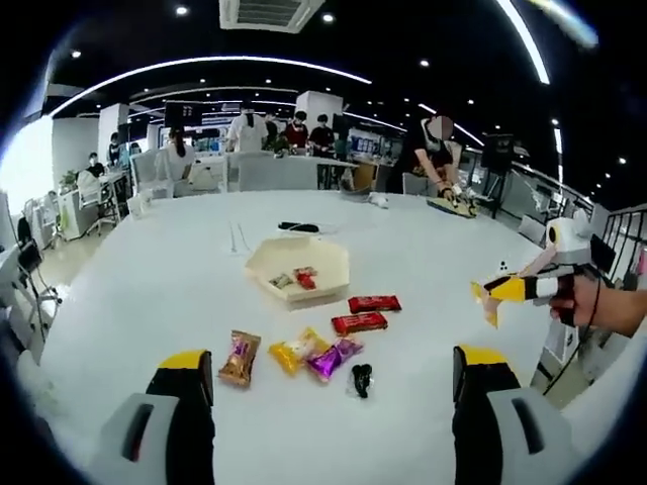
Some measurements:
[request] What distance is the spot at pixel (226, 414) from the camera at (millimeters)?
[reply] ~168 millimeters
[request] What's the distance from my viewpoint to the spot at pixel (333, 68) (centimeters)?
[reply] ~306.3 centimeters
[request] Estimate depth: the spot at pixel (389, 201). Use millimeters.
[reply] ~1141 millimeters
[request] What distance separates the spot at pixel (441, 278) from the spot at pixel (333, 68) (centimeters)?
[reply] ~448.4 centimeters
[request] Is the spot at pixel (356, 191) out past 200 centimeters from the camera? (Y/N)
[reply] N
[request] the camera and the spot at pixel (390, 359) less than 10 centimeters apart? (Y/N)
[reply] N
